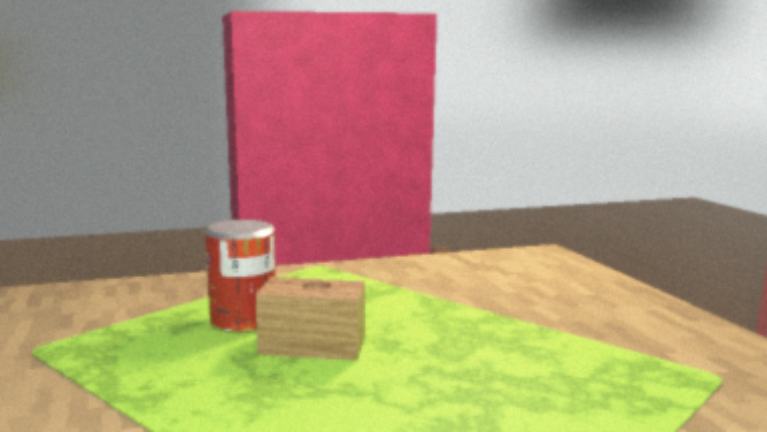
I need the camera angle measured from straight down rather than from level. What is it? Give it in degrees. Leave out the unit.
78
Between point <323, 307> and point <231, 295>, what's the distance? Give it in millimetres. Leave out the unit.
117
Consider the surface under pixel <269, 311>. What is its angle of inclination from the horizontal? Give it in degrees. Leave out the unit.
90
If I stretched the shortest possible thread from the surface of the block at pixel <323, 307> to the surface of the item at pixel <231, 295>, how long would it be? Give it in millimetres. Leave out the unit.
10
